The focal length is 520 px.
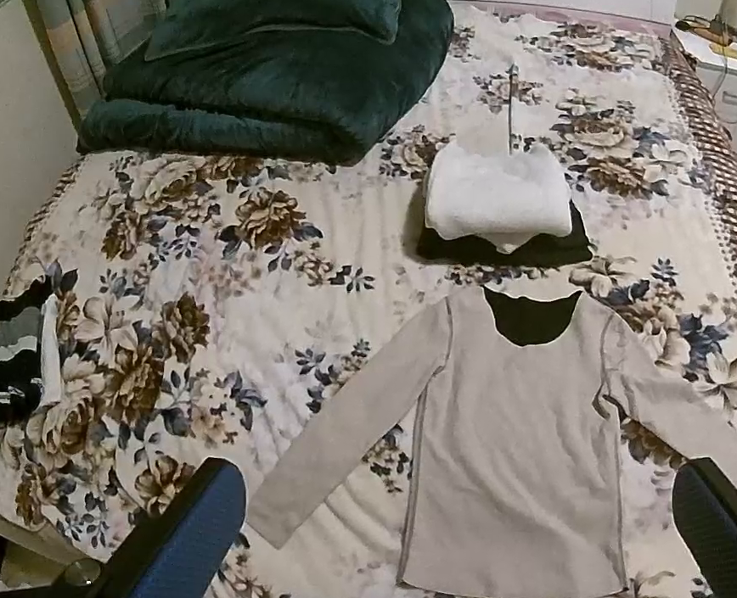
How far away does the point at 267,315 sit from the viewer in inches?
36.40

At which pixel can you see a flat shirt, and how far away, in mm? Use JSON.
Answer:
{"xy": [512, 438], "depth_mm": 741}

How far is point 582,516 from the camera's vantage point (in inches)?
25.97

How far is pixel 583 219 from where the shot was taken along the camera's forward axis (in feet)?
3.23

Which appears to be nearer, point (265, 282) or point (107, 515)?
point (107, 515)

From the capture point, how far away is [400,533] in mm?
696

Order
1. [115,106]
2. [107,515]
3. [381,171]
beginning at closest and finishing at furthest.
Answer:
[107,515], [381,171], [115,106]

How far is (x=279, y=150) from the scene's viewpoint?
1.17 metres

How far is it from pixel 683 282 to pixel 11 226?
5.706 ft

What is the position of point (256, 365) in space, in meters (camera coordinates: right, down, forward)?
(-0.191, 0.111, 0.870)

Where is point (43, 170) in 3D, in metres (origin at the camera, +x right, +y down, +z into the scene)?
(-1.056, -0.404, 1.399)

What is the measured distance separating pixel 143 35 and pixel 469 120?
132.7 centimetres

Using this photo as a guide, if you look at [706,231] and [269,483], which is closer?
[269,483]

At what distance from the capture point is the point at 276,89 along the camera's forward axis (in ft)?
3.68

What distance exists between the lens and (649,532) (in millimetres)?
636

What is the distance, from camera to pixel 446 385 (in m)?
0.81

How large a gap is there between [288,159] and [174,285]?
39.8cm

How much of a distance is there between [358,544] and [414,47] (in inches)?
48.02
